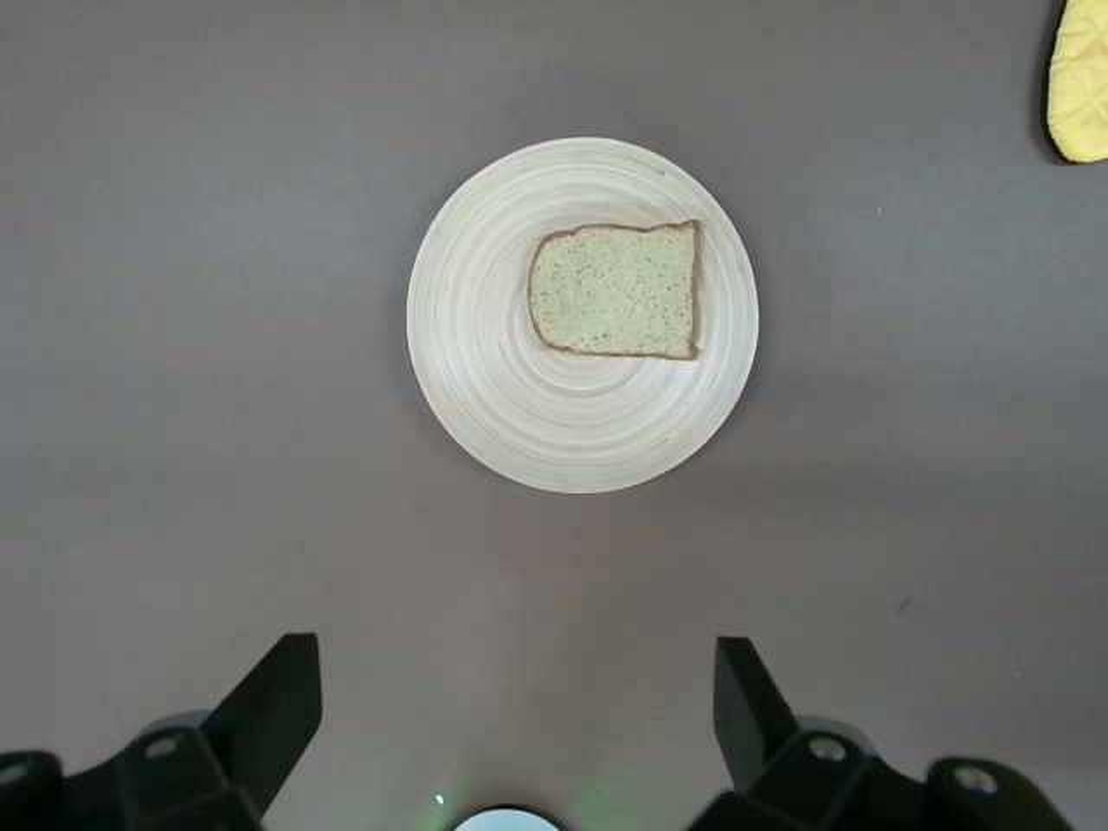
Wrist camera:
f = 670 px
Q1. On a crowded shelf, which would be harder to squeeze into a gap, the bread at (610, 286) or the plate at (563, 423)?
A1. The plate

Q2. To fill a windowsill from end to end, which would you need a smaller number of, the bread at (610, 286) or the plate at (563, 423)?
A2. The plate

